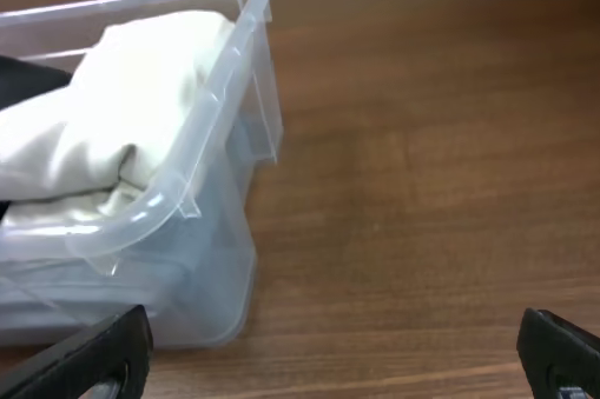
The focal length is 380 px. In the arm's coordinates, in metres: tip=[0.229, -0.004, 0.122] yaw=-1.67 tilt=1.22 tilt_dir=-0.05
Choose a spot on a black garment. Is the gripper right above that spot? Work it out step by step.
Black garment: at (8, 80)
Going straight down, the gripper lands: below the image
Error right in the image ≈ -0.265 m
Error up in the image ≈ 0.218 m
Image right, in the arm's axes = (cos(yaw), sin(yaw)) = (cos(-1.67), sin(-1.67)) = (-0.099, -0.995)
Image up, in the arm's axes = (-sin(yaw), cos(yaw)) = (0.995, -0.099)
Move = error right × image right + error up × image up = -0.265 × (-0.099, -0.995) + 0.218 × (0.995, -0.099) = (0.243, 0.242) m
Target = tip + move = (0.229, -0.004) + (0.243, 0.242) = (0.472, 0.238) m
Length of the move = √(0.243² + 0.242²) = 0.343 m
Lined up (within 0.02 m)? 0.343 ≥ 0.02, so no
